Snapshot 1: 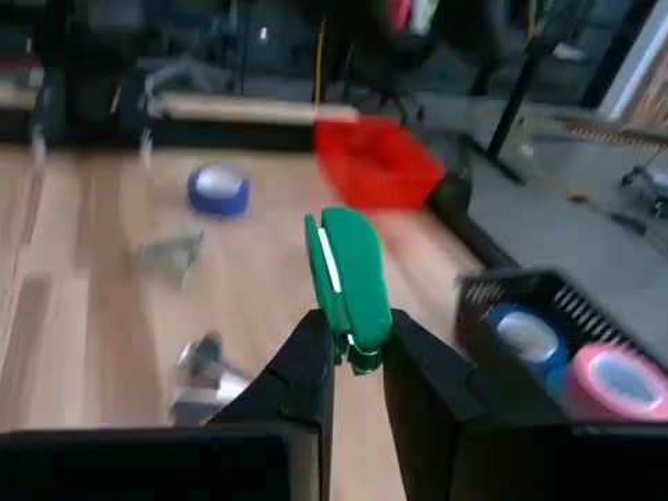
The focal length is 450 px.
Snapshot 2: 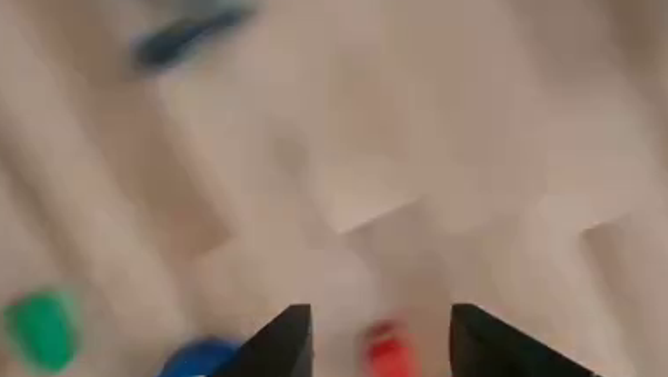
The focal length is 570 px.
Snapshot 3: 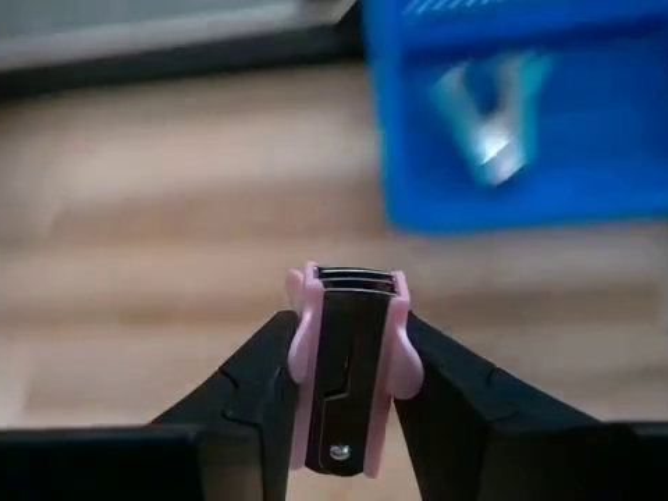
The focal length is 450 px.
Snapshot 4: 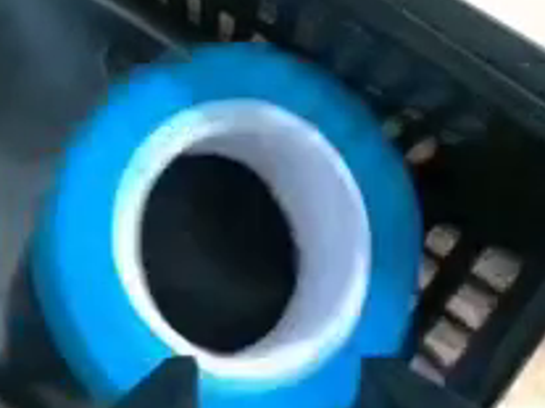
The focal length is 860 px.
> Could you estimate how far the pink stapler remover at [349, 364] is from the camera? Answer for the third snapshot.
roughly 9.0cm
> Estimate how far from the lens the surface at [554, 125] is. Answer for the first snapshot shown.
roughly 452.4cm
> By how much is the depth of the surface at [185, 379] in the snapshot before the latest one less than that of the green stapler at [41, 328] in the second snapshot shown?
4.5cm
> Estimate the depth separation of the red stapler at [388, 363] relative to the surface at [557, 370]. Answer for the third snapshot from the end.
roughly 17.2cm
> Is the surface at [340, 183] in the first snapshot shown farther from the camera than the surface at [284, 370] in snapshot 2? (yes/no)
yes
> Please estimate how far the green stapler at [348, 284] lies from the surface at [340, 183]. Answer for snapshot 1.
roughly 42.7cm
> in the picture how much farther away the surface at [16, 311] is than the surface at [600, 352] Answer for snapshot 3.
roughly 3.3cm
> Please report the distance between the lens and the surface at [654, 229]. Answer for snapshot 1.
roughly 290.7cm
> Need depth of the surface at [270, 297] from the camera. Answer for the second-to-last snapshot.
roughly 22.2cm
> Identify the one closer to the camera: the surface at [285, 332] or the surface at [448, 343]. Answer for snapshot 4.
the surface at [448, 343]
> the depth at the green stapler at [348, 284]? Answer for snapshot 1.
roughly 10.2cm
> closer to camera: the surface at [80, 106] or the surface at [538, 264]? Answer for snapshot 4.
the surface at [538, 264]
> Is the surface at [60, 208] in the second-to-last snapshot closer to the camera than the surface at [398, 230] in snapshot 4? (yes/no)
no
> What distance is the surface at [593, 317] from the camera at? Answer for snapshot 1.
roughly 36.5cm
